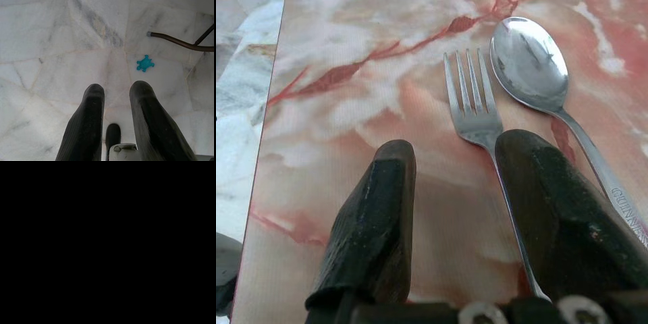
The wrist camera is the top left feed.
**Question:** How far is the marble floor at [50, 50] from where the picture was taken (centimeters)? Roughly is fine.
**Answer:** roughly 69 cm

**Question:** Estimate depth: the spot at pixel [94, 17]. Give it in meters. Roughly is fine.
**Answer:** roughly 0.73 m

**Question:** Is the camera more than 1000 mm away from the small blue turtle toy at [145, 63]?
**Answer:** no

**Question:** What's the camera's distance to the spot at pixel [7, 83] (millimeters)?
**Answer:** roughly 658 mm

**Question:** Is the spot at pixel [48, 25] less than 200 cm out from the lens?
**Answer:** yes

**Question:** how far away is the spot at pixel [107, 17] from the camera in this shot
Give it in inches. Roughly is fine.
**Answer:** roughly 29 in

